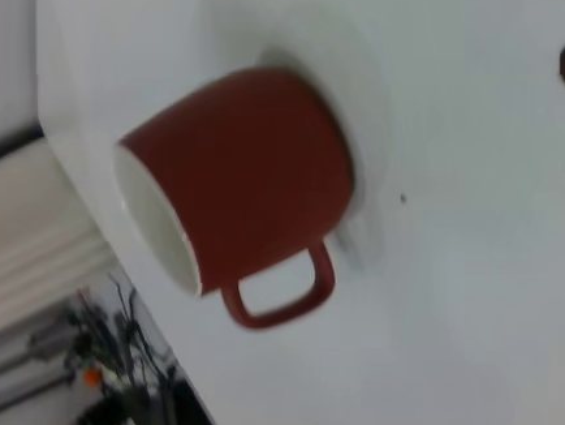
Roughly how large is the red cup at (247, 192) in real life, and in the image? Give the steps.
Actual size ≈ 12.7 cm
Edge pixels: (189, 95), (316, 307)
Apparent size = √((316 - 189)² + (307 - 95)²) = 247 px
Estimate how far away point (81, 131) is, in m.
0.815
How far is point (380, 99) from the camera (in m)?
0.338
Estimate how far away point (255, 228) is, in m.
0.347
